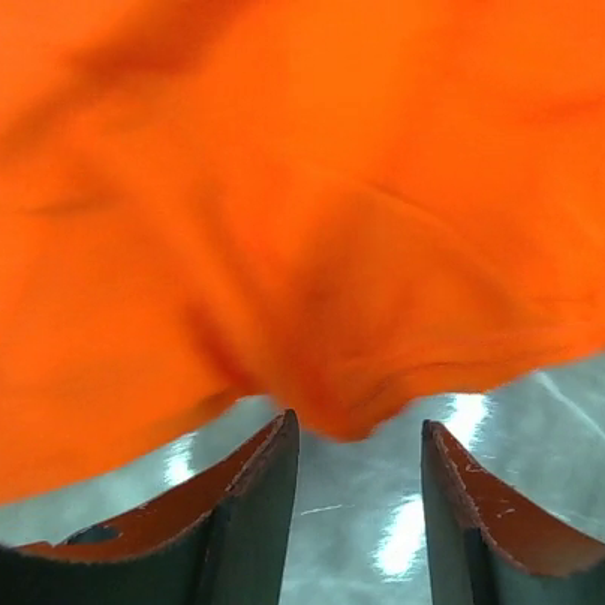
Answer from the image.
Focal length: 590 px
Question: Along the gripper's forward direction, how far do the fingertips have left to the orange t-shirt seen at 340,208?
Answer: About 8.6 cm along the axis.

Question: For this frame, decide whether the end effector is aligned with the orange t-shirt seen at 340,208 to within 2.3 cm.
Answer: Yep

